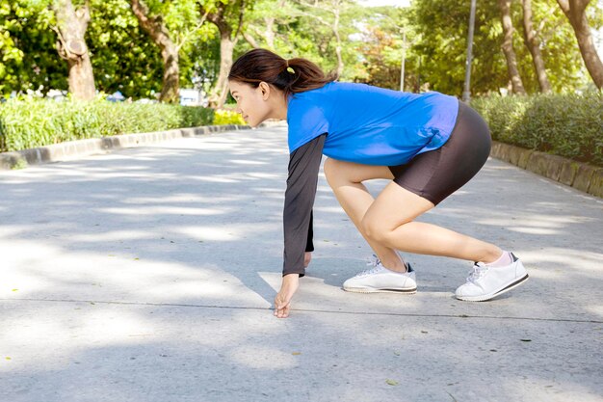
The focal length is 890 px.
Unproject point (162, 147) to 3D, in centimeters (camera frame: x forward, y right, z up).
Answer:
(1747, -273, 106)

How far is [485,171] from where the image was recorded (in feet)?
45.8

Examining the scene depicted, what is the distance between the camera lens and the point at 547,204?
9344 millimetres

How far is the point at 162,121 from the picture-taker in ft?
72.2

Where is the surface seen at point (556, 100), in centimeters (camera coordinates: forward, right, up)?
(1384, 395, 155)

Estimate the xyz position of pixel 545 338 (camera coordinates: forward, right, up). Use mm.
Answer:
(3867, 1059, -597)

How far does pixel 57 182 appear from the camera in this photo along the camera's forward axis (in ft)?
33.0

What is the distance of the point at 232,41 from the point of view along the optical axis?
3309cm

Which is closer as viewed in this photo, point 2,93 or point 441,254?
point 441,254

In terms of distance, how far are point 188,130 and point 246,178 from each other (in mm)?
12454

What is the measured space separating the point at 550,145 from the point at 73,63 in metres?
11.1

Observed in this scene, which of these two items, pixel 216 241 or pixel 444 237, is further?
pixel 216 241

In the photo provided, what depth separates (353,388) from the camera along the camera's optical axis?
3133mm

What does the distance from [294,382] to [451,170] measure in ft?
4.79

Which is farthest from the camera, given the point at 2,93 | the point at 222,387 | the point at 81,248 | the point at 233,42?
the point at 233,42

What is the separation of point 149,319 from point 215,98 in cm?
3016

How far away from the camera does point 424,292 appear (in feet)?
15.6

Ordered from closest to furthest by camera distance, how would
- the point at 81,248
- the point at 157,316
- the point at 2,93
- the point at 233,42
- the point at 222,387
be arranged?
the point at 222,387
the point at 157,316
the point at 81,248
the point at 2,93
the point at 233,42

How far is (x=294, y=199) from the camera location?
4016mm

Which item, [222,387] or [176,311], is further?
[176,311]

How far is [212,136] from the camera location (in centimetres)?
2328

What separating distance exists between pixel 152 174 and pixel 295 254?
25.0 ft

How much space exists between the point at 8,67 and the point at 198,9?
6.50 meters
